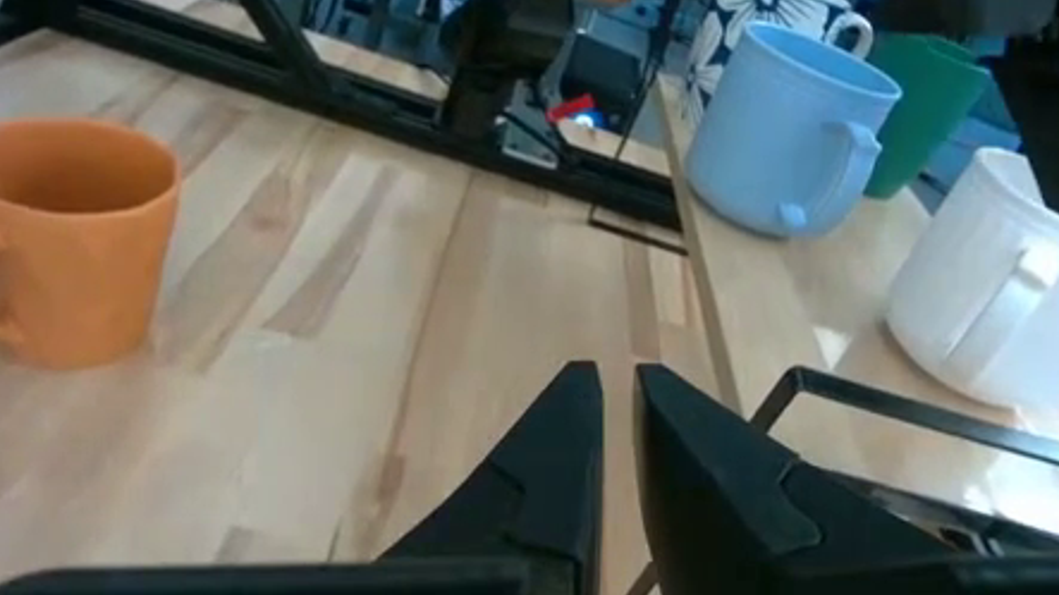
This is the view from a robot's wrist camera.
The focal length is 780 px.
On a centred gripper, which side is a bumper pad against the handle @ (1012, 304) least needed, right or left?
left

Seen from the camera, which direction should I sweep my arm to get from the light blue cup @ (785, 144) over to the faceted orange mug @ (68, 182): left or right?
left

Compared with the left side of the image, does the right side show more or less of the dark green cup @ (933, 70)?
more

Dragging a cursor across the photo from the left edge to the right edge, which would it pass first, the faceted orange mug @ (68, 182) or the light blue cup @ (785, 144)?
the faceted orange mug

